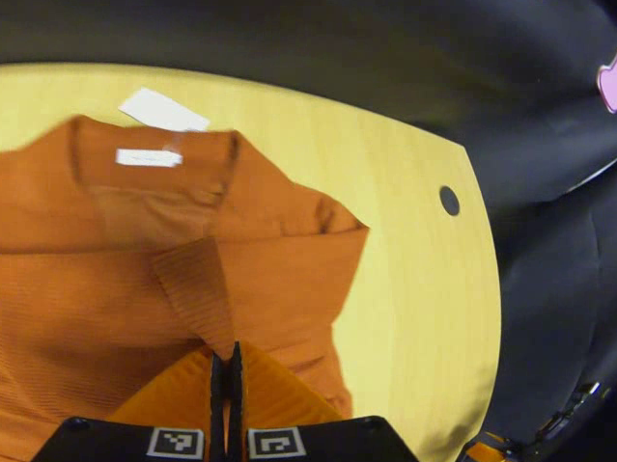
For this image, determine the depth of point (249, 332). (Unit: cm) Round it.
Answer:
23 centimeters.
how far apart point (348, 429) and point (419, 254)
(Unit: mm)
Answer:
Close to 362 millimeters.
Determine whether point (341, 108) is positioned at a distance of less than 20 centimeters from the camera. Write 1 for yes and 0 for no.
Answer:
0
